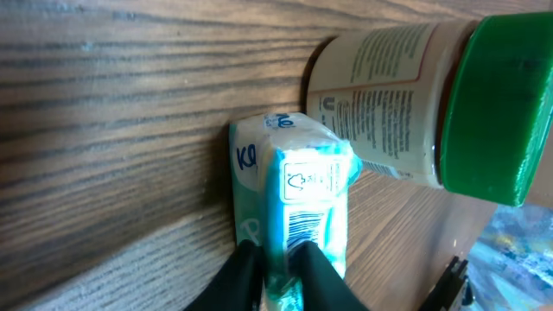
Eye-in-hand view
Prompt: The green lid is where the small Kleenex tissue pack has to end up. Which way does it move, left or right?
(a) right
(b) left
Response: a

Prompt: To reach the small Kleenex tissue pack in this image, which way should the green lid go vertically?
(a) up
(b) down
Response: b

